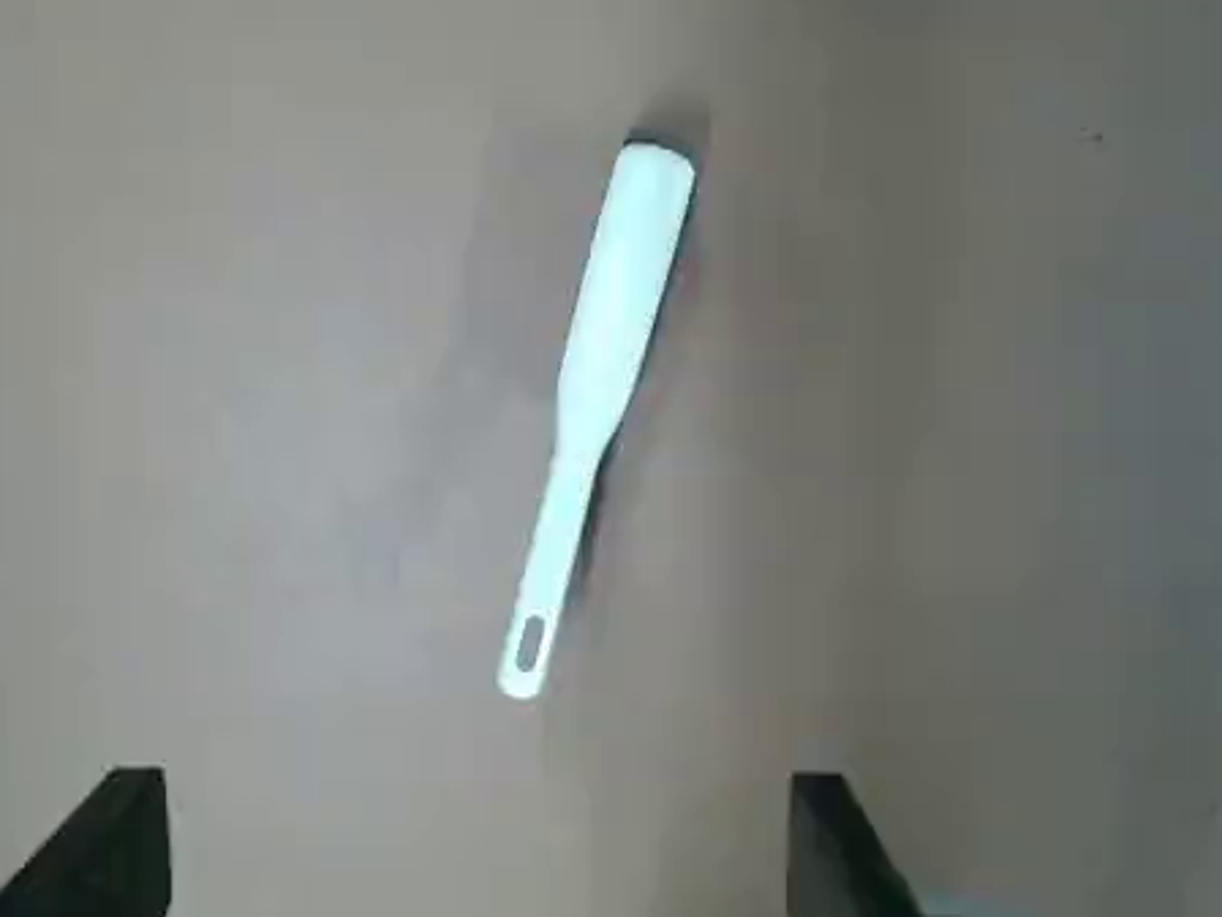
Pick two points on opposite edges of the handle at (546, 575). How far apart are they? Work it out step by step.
True size: about 12.2 cm
Opposite edges: (515, 698), (576, 458)
Apparent size = sqrt((576 - 515)^2 + (698 - 458)^2) = 248 px
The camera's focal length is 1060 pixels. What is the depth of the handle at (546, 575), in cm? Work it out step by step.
Depth = focal length * true size / apparent size = 1060 * 12.2 / 248 = 52.1 cm
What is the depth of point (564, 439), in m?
0.531
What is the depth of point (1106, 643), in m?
0.594
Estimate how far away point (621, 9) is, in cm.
53.2
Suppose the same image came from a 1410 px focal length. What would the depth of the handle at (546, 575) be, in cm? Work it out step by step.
Depth = focal length * true size / apparent size = 1410 * 12.2 / 248 = 69.4 cm
